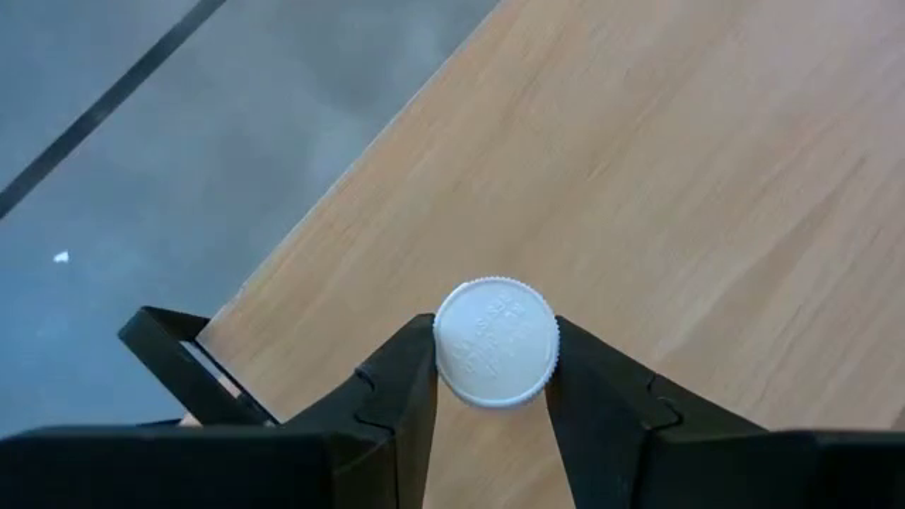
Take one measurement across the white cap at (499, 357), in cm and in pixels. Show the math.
Actual span ≈ 2.6 cm
Opposite edges: (489, 277), (505, 406)
Span in pixels = sqrt((505 - 489)^2 + (406 - 277)^2) = 130 px
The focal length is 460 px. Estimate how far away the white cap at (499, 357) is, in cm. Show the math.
Distance = focal length * actual span / span in pixels = 460 * 2.6 / 130 = 9.2 cm
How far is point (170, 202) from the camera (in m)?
1.154
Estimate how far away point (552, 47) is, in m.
0.184
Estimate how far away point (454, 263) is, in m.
0.164
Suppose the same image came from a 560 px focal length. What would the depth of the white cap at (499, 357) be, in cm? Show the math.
Distance = focal length * actual span / span in pixels = 560 * 2.6 / 130 = 11.2 cm
